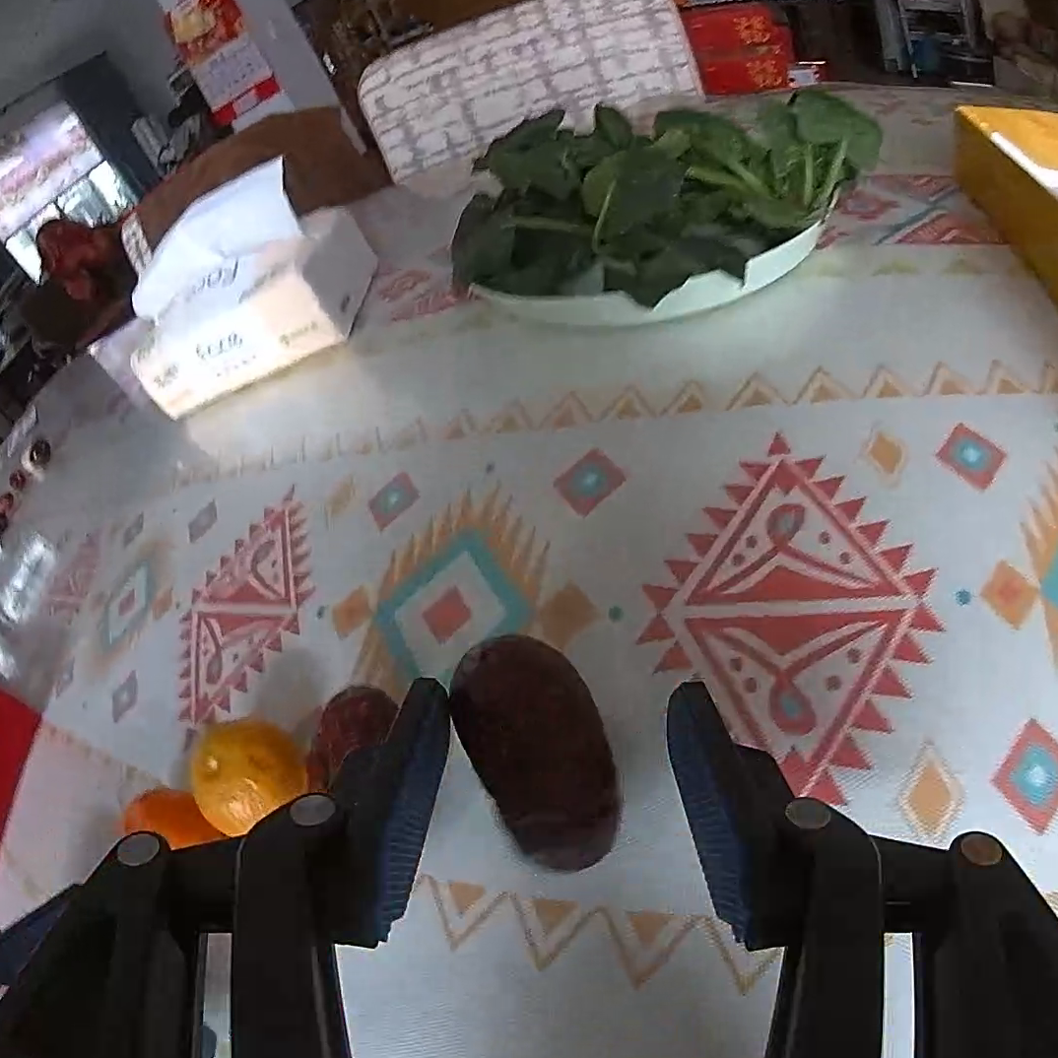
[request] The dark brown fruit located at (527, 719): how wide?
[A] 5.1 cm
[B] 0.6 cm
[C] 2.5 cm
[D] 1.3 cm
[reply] C
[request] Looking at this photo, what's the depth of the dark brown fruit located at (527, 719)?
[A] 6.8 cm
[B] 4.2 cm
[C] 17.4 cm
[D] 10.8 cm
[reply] D
